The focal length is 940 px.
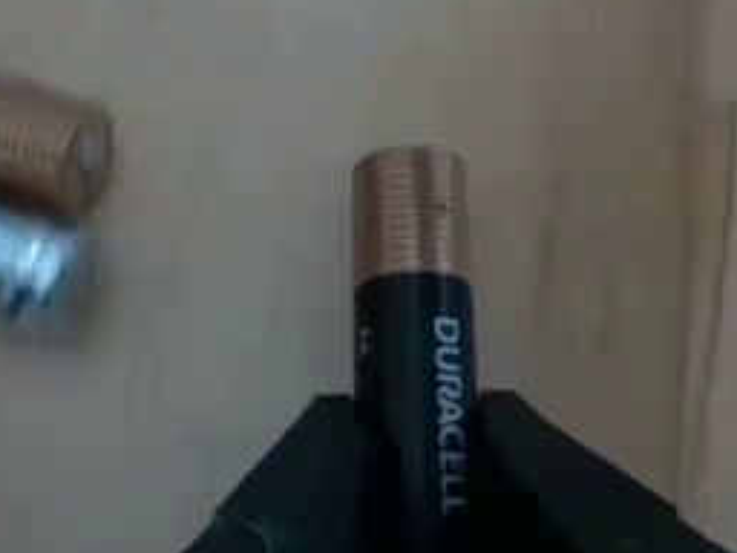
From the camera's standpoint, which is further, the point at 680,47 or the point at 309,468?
the point at 680,47

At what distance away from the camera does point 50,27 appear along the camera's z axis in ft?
0.424

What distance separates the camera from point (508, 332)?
0.116 meters

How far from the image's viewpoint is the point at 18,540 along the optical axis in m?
0.108

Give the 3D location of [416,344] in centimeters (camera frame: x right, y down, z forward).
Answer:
(0.5, 0.7, 10.2)

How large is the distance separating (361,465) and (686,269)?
5.4cm

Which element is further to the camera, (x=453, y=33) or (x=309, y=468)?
(x=453, y=33)

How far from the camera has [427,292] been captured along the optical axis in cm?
10.4

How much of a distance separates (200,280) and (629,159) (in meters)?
0.057

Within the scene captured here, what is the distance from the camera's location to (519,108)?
126 mm

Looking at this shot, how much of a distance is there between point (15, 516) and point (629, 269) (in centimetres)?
8.0

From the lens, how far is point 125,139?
0.406ft

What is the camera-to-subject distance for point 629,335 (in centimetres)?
11.6

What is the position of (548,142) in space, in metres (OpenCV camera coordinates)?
(0.023, -0.018, 0.124)

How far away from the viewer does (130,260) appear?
11.9cm

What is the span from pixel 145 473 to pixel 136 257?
0.090 feet

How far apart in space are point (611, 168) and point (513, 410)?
1.53 inches

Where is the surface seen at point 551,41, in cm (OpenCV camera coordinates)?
(2.5, -3.2, 12.9)

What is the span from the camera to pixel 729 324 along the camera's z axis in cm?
11.7

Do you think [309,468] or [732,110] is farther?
[732,110]

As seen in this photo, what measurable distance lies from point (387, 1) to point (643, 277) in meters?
0.051
